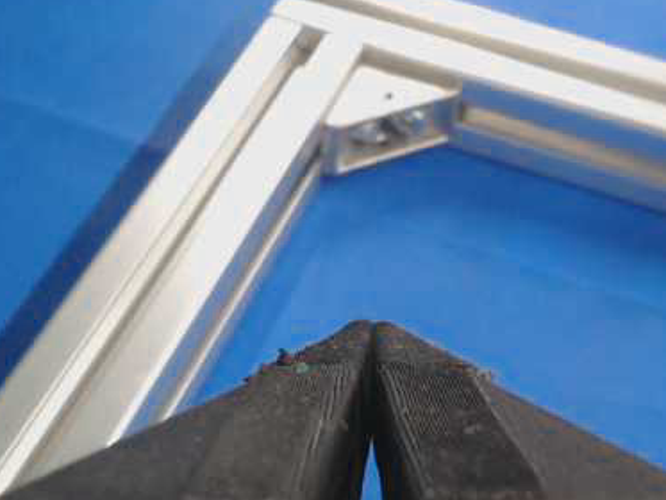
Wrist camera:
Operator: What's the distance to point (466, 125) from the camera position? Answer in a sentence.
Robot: The camera sees point (466, 125) at a depth of 32.2 centimeters.
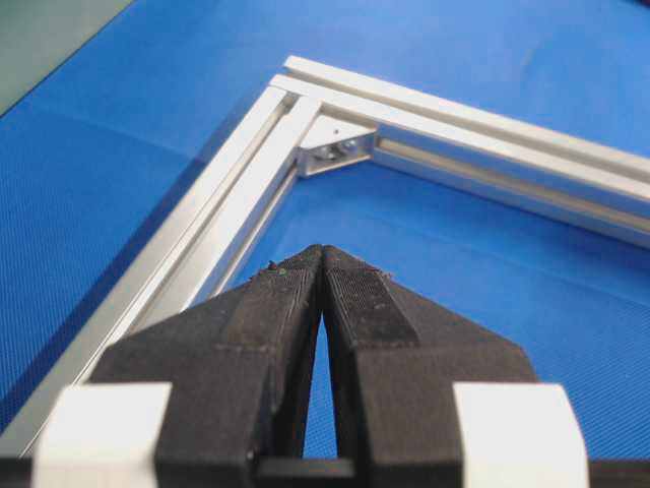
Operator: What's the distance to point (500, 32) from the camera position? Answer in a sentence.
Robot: The camera sees point (500, 32) at a depth of 41.9 centimeters.
